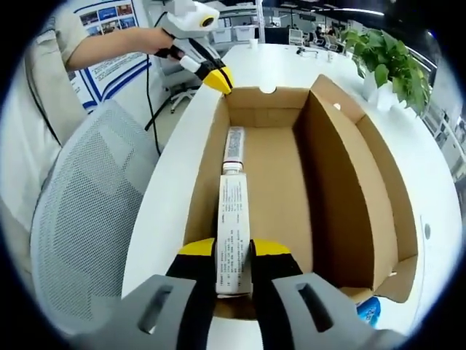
With respect to the open box at column 349, row 189, is the carton at column 233, row 232 on the right or the left as seen in the photo? -> Left
Check this for me: is the carton at column 233, row 232 narrower than 2 in? Yes or no? -> Yes
